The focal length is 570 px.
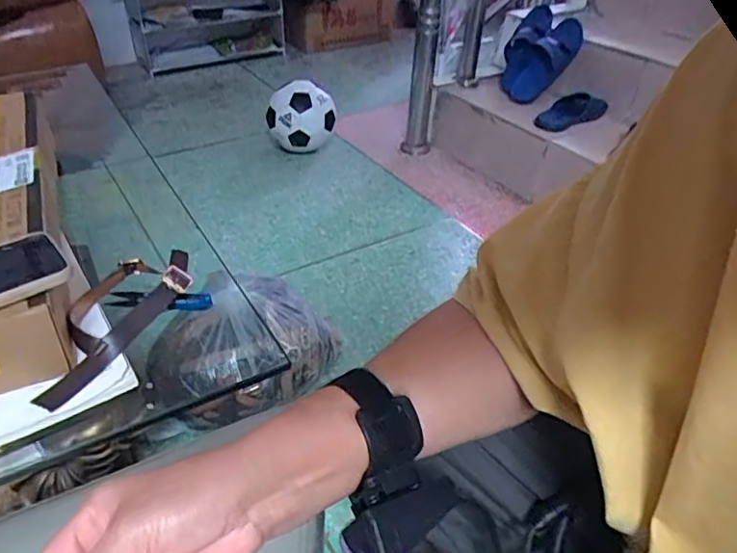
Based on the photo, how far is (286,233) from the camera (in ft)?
4.754

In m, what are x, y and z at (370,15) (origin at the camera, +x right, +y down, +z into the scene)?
(0.005, -1.221, 2.692)

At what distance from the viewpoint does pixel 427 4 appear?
1.550 m

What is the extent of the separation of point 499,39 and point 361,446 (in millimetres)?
1795

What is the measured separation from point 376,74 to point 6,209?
7.138 feet

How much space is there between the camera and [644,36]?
1.771 meters

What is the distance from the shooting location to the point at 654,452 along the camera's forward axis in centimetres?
30.0

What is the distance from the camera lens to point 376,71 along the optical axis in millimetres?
2501

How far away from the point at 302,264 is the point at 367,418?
1.013 metres

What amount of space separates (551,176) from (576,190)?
4.173 feet

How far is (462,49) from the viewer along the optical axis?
1701mm

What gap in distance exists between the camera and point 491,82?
1758 millimetres

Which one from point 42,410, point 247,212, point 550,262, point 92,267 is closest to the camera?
point 550,262

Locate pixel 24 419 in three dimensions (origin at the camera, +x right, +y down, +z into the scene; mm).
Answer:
(-255, 106, 405)

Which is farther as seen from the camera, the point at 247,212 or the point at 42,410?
the point at 247,212

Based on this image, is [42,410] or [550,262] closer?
[550,262]

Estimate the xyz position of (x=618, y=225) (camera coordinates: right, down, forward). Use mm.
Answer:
(117, -24, 281)

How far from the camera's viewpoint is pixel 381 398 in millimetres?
330

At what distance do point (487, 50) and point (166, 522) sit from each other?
1.832 metres

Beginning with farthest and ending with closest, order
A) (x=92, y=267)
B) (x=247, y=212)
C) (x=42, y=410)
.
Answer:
(x=247, y=212) > (x=92, y=267) > (x=42, y=410)

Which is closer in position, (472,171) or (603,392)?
(603,392)

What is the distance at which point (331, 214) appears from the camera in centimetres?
150.7

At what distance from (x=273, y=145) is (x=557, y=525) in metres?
1.704
